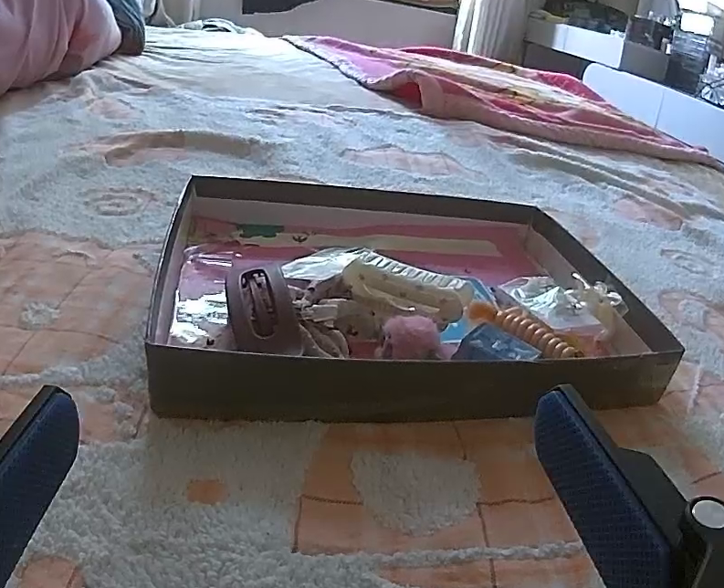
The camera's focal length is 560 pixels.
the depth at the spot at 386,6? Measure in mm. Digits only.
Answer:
2697
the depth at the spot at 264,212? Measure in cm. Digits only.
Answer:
43.6
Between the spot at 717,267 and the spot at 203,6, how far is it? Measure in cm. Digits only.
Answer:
267.9
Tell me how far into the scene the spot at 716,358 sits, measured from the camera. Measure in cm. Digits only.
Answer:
36.9
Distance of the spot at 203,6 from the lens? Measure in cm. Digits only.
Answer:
248.2
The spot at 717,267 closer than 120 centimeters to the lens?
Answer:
yes
